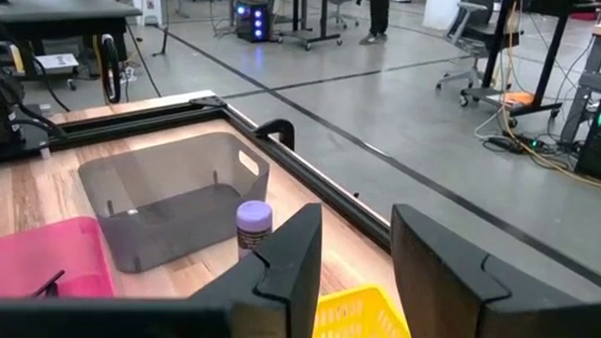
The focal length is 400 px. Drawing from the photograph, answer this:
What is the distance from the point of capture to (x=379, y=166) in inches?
96.70

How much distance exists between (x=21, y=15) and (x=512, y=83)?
3.566 meters

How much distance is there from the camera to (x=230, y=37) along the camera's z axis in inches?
207.32

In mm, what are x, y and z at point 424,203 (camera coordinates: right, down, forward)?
(672, 184, 2129)

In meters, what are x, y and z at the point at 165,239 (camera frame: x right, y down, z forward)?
(-0.144, 0.076, 0.438)

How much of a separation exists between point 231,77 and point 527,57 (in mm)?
2996

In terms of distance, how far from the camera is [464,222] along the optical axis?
1.992 metres

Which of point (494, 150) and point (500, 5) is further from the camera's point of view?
point (500, 5)

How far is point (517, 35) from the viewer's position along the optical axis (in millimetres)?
3185

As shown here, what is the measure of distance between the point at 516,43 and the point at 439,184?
1.806 metres

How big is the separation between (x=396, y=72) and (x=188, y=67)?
7.168ft

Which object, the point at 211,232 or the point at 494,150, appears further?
the point at 494,150

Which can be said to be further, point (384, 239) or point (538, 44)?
point (538, 44)

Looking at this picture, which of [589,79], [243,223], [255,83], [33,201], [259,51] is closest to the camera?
[243,223]

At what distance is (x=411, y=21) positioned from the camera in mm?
6528

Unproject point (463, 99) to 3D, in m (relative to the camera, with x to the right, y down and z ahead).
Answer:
(1.475, -0.629, 3.495)

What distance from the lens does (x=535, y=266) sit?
5.681 ft

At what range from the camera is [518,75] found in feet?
11.798

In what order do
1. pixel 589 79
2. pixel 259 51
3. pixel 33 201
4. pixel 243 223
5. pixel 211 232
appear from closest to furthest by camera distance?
1. pixel 243 223
2. pixel 211 232
3. pixel 33 201
4. pixel 589 79
5. pixel 259 51

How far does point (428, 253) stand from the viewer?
76 millimetres

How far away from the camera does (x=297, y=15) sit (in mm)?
5218

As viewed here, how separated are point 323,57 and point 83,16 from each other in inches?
146.94

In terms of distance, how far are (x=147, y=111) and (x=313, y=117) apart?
2.322 m
